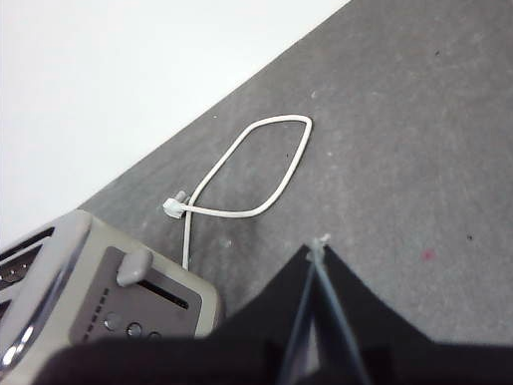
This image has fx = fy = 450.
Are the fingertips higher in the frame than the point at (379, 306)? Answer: yes
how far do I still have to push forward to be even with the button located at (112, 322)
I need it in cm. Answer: 16.8 centimetres
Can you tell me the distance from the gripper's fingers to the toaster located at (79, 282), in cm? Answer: 28.5 centimetres
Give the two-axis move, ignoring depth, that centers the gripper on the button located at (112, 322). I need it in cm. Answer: left by 16.3 centimetres, down by 16.7 centimetres
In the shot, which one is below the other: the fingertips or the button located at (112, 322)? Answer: the button located at (112, 322)
